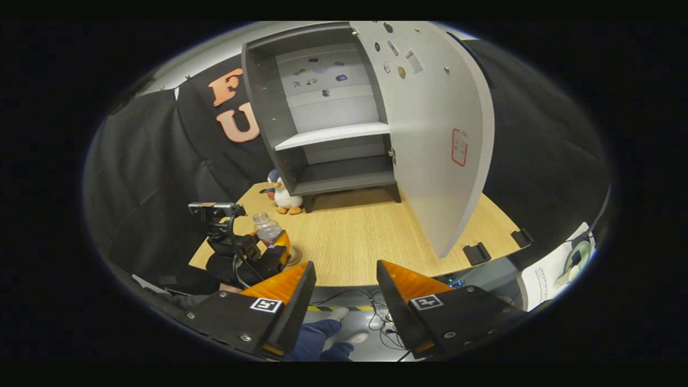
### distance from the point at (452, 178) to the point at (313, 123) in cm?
77.9 centimetres.

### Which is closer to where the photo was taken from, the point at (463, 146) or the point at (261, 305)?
The point at (261, 305).

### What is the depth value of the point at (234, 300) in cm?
5.7 centimetres.

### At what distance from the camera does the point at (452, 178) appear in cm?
21.5 centimetres.

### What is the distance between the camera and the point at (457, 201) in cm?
21.3 centimetres.

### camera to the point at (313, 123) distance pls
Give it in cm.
80.5 centimetres.

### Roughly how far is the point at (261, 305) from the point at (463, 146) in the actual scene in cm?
25.7 centimetres.

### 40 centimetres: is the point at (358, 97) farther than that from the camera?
Yep.

